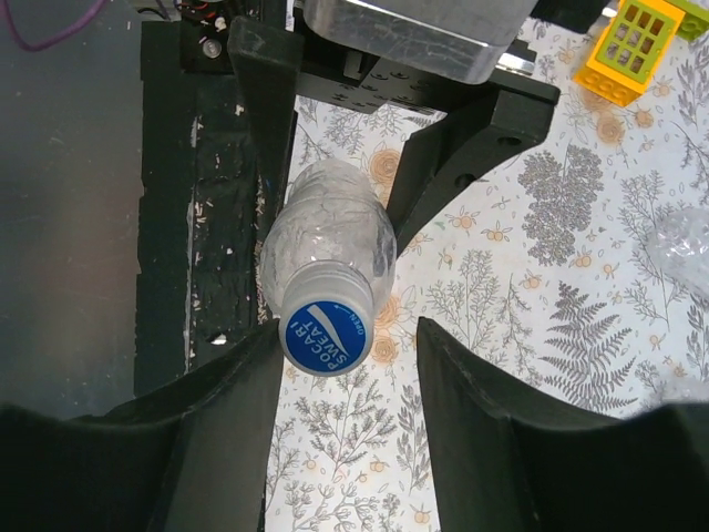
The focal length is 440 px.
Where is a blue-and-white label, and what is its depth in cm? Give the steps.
Pixel: (326, 335)
Opposite edges: (286, 336), (366, 336)
Size in pixels = 366 - 286 = 80 px
Real size ≈ 2.5 cm
Distance from the camera = focal length · real size / size in pixels = 440 · 2.5 / 80 = 13.8 cm
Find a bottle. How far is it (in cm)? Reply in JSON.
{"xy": [328, 254], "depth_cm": 16.5}
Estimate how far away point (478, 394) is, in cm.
8.2
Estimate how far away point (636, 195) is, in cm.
45.5
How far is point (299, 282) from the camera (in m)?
0.144
